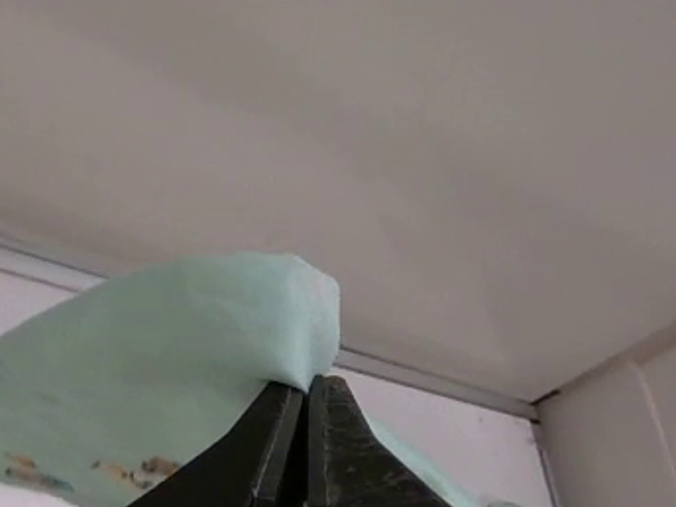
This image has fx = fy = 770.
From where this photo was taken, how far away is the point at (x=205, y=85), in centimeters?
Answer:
roughly 55.0 centimeters
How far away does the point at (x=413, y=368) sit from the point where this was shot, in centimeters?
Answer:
roughly 93.4 centimeters
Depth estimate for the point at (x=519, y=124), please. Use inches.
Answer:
roughly 24.8 inches
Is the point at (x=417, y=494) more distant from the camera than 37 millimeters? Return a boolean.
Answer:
true
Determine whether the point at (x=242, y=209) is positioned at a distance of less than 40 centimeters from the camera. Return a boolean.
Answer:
false
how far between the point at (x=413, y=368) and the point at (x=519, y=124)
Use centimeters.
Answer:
roughly 39.4 centimeters
